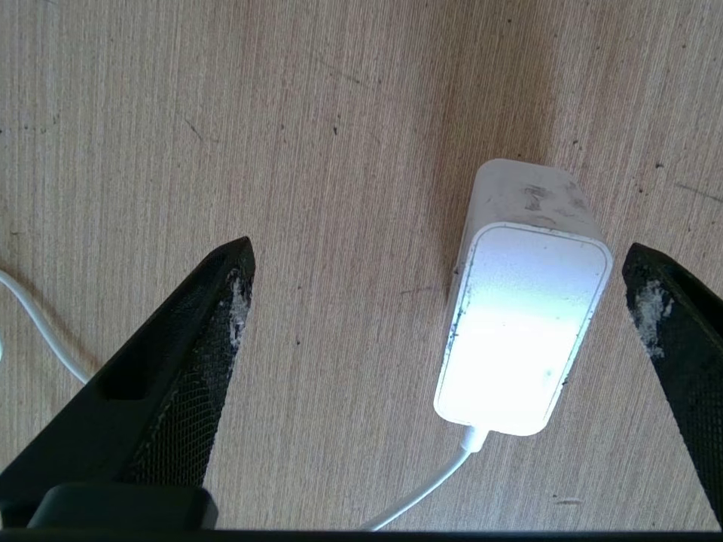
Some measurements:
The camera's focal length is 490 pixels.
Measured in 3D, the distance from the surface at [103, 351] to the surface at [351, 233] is 107 mm.
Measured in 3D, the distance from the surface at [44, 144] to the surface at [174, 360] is 136 mm.
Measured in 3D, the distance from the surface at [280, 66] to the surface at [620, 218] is 119 mm.
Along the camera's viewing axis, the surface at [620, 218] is 151 mm out.
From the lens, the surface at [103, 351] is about 192 mm away.
